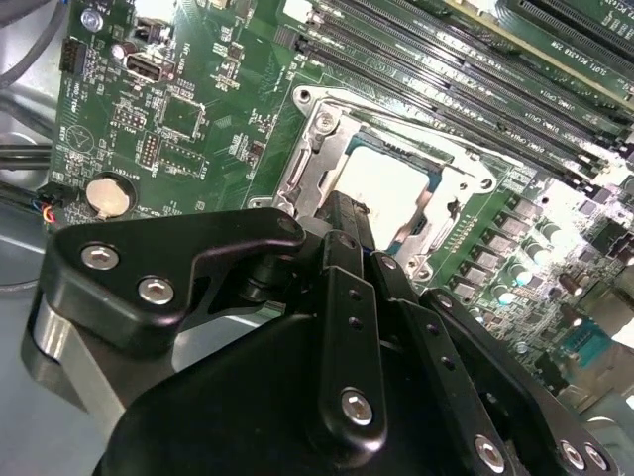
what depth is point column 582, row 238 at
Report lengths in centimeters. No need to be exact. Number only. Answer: 20
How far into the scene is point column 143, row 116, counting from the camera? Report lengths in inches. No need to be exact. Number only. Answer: 7
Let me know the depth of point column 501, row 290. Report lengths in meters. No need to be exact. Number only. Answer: 0.21
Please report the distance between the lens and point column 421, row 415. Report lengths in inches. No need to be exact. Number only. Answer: 3
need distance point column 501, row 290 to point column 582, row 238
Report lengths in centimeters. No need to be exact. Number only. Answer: 5
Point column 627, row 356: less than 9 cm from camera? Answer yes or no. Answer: No
